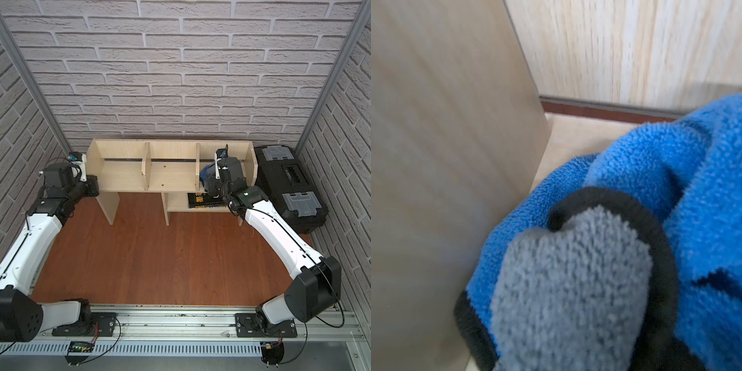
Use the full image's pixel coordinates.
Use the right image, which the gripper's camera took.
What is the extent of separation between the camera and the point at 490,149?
108 millimetres

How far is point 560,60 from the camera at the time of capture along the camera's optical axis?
0.115 m

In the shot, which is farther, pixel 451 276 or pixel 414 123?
pixel 451 276

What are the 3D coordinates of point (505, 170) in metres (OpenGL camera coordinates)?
(-0.021, 0.006, -0.120)

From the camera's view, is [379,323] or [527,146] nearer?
[379,323]

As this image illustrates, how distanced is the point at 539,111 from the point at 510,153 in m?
0.032

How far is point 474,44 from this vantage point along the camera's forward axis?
9.0 centimetres

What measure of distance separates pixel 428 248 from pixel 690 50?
11.0cm

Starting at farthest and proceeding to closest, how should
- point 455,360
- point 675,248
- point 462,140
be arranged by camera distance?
point 455,360
point 462,140
point 675,248

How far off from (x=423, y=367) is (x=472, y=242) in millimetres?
39

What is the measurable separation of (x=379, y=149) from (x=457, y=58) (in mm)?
33

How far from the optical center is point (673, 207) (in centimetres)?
7.0

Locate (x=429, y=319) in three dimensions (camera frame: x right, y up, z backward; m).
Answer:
(-0.040, -0.041, -0.099)

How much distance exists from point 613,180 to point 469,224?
0.195 feet

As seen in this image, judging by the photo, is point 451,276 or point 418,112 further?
point 451,276

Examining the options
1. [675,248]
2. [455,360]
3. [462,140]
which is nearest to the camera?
[675,248]

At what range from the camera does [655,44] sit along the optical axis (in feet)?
0.297

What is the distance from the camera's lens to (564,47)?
0.354 feet

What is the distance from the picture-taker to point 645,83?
0.108 meters

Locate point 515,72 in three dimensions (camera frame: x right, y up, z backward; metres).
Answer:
(-0.016, 0.045, -0.113)

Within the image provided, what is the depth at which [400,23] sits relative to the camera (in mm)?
69

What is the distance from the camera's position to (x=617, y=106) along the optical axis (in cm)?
12.7

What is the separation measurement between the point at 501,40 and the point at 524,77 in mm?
21
